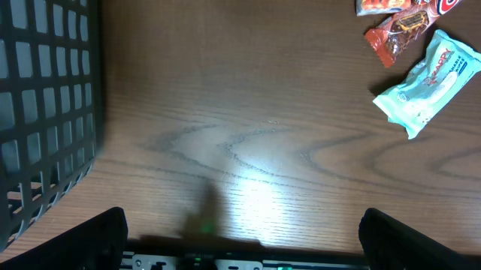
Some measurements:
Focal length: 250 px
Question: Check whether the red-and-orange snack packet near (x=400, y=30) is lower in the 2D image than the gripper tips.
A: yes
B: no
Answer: B

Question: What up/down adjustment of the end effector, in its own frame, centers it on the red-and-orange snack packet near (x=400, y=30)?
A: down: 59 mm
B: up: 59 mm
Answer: B

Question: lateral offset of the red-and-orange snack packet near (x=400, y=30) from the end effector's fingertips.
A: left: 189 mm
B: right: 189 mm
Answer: B

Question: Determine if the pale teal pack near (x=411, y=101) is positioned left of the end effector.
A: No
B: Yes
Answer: A

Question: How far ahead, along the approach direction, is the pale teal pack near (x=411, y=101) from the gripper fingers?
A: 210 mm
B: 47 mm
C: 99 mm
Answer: A

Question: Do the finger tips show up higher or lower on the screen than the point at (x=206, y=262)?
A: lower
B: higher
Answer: B

